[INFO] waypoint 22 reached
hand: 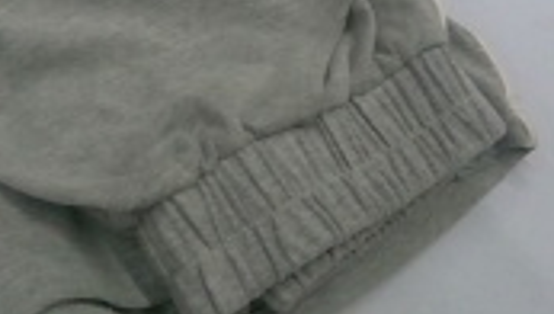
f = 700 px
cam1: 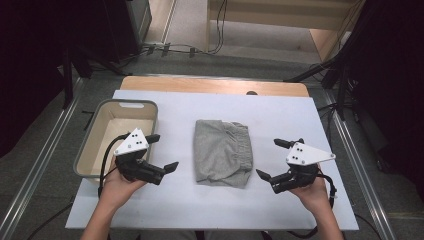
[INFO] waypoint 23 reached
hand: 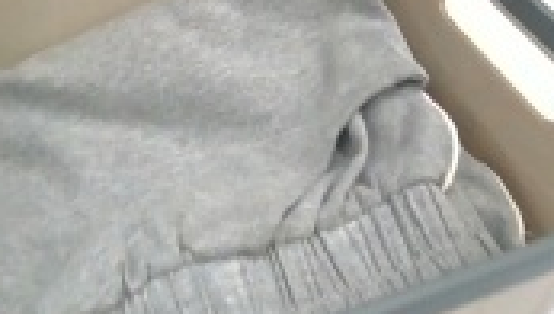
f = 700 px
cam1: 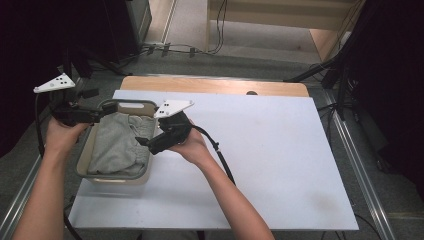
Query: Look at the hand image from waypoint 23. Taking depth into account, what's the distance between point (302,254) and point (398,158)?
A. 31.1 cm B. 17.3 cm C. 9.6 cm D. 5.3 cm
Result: D. 5.3 cm
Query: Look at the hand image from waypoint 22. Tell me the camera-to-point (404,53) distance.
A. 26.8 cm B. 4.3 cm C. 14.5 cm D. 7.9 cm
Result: A. 26.8 cm
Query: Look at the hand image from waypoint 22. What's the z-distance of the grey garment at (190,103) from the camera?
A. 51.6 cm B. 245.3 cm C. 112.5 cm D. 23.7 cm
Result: D. 23.7 cm
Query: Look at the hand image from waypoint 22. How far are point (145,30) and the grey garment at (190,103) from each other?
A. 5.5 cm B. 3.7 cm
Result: A. 5.5 cm
